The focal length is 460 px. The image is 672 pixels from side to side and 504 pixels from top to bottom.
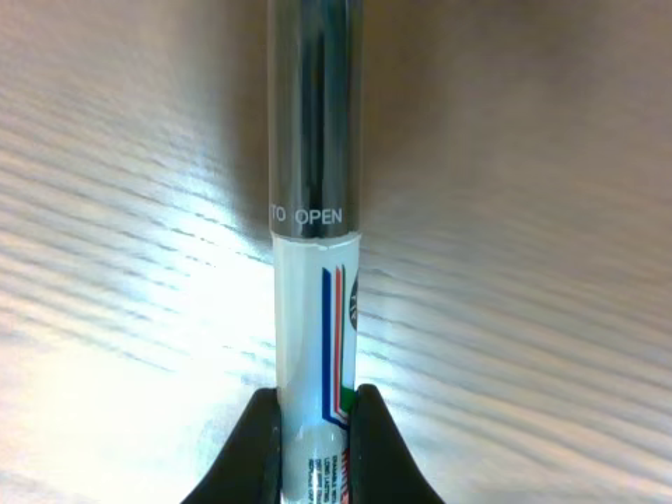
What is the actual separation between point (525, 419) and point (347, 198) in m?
0.115

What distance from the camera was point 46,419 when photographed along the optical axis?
0.497ft

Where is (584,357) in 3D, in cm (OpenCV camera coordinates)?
(7.6, 3.3, 14.4)

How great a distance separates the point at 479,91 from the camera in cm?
11.4

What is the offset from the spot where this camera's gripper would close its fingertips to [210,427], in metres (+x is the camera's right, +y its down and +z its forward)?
(-0.036, 0.026, 0.058)

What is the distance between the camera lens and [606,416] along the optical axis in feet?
0.501

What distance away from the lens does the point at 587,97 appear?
0.115 metres

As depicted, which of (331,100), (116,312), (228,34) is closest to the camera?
(331,100)

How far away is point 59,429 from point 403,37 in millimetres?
167

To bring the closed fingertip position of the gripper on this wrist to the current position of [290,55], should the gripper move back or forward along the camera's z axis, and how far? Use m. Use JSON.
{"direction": "back", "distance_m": 0.022}

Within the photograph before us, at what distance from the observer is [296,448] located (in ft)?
0.271

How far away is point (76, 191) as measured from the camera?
4.78 inches

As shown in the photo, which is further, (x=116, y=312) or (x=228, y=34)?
(x=116, y=312)

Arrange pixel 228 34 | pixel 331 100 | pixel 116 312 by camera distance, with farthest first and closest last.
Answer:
pixel 116 312 > pixel 228 34 > pixel 331 100

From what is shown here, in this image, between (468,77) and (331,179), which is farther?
(468,77)

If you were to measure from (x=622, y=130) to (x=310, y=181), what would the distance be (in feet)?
0.293

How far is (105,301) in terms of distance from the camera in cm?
13.4

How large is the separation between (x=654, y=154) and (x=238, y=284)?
0.116 metres

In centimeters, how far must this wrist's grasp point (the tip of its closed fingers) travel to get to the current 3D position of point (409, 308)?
5.3

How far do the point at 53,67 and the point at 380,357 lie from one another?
12.1 centimetres

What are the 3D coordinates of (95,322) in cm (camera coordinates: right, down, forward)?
(-7.5, 2.2, 13.7)

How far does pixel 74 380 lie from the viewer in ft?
0.476

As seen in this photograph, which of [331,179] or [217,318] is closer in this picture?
[331,179]

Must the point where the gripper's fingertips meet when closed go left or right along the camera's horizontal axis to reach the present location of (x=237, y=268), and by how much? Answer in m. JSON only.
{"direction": "left", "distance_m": 0.021}

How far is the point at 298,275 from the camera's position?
0.078 metres

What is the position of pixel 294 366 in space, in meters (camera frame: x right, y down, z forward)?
(-0.008, 0.020, 0.081)

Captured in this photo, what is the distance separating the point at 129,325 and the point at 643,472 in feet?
0.590
